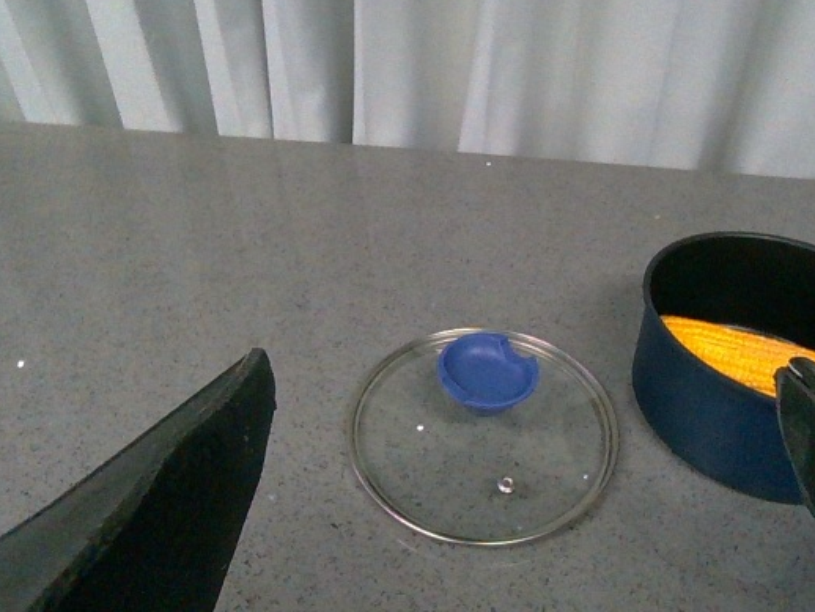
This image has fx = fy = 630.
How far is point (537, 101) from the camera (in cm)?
72.9
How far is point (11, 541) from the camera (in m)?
0.06
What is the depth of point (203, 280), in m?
0.53
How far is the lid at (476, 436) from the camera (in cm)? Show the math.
Real size ≈ 16.8 cm
Endpoints: (349, 426), (617, 449)
Size in pixels = √((617 - 349)² + (449 - 426)²) = 269 px
Depth = focal length · real size / size in pixels = 630 · 16.8 / 269 = 39.3 cm
